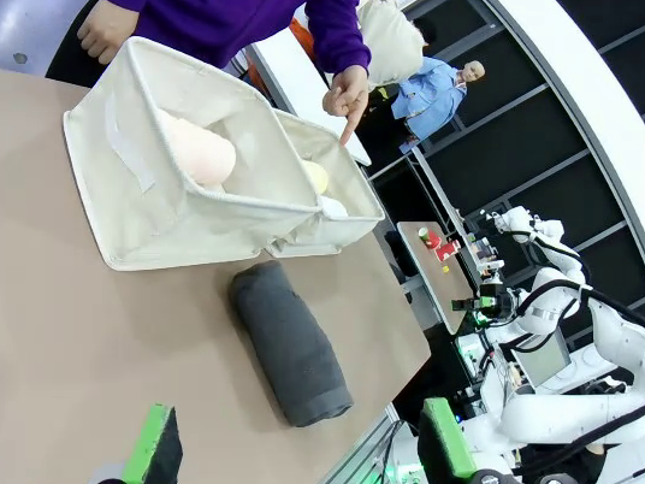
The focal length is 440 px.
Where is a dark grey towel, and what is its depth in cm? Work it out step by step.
Location: (293, 348)
Edge pixels: (253, 266), (325, 418)
Size in pixels = √((325 − 253)² + (418 − 266)²) = 168 px
Real size ≈ 20.0 cm
Distance from the camera = focal length × real size / size in pixels = 440 × 20.0 / 168 = 52.4 cm
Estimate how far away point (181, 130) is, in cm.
49.5
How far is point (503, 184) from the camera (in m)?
3.786
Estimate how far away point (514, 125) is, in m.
3.628
